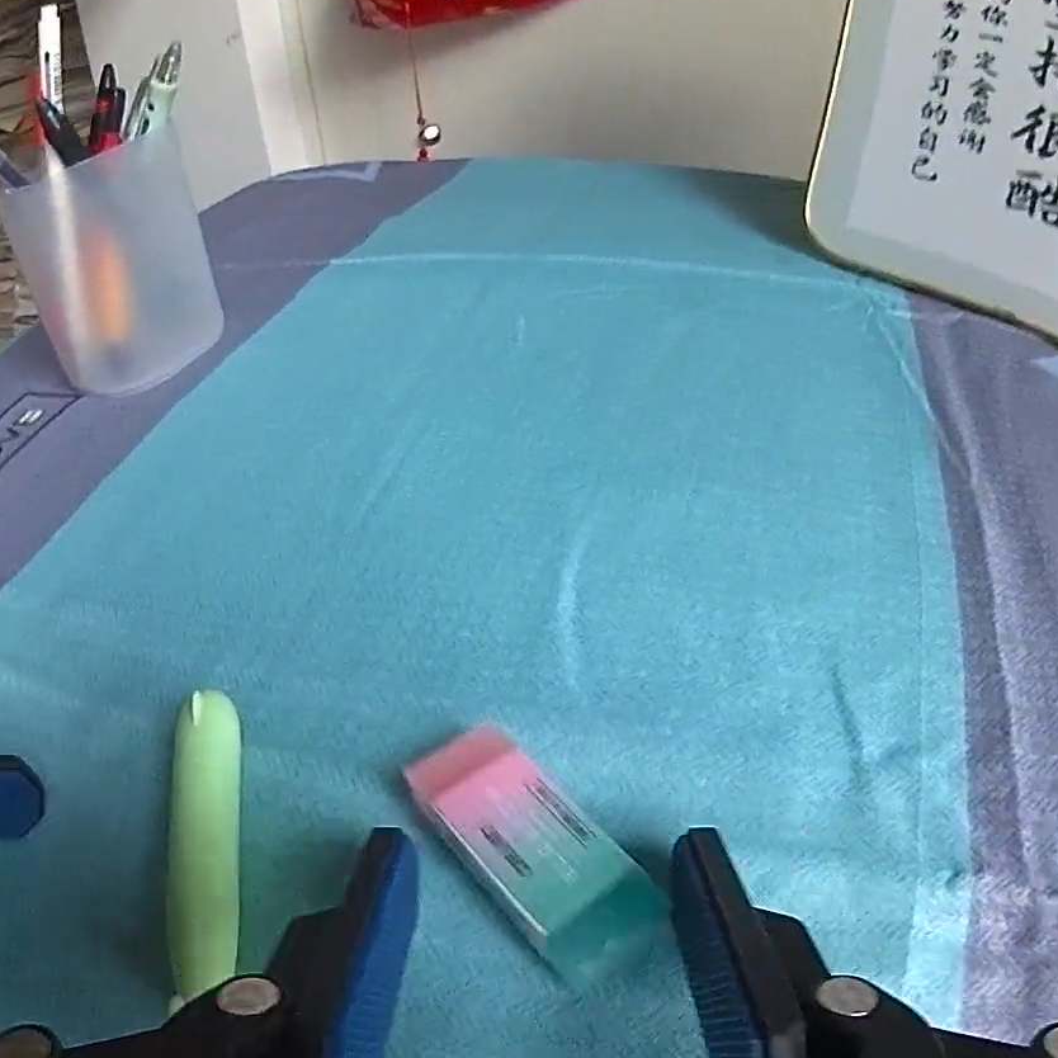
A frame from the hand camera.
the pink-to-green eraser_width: 2 cm
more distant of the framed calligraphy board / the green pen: the framed calligraphy board
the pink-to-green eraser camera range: 12 cm
